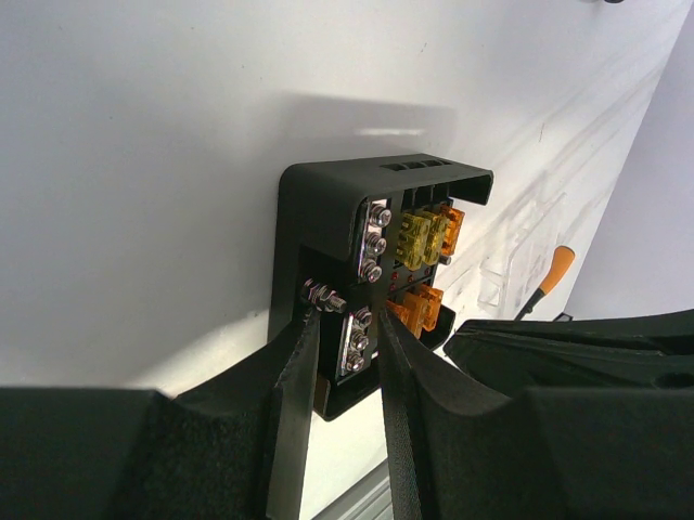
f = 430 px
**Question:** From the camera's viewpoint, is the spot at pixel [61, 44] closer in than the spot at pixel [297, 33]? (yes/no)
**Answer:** yes

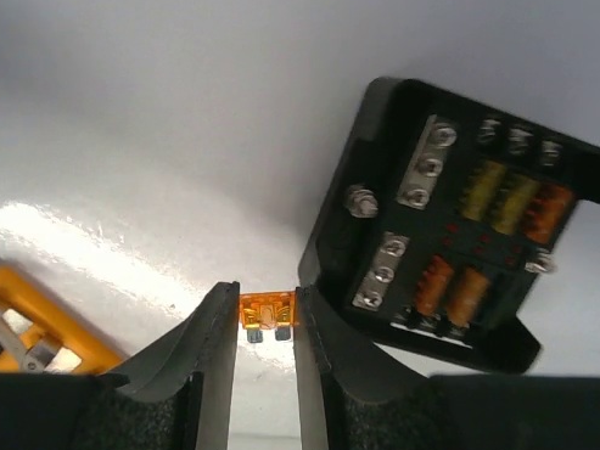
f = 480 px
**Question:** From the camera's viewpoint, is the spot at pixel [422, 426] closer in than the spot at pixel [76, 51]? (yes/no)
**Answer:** yes

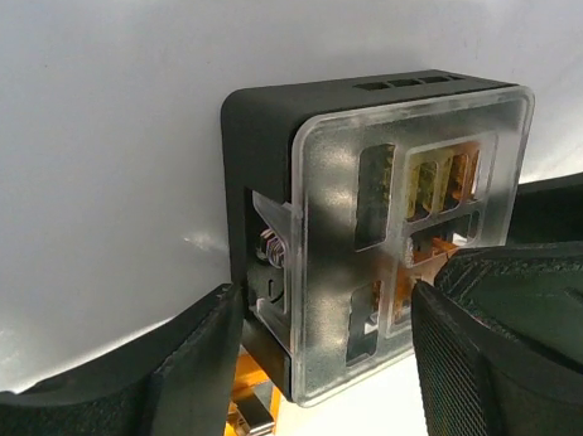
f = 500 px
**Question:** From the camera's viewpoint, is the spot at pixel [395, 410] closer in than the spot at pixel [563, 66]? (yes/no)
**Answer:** no

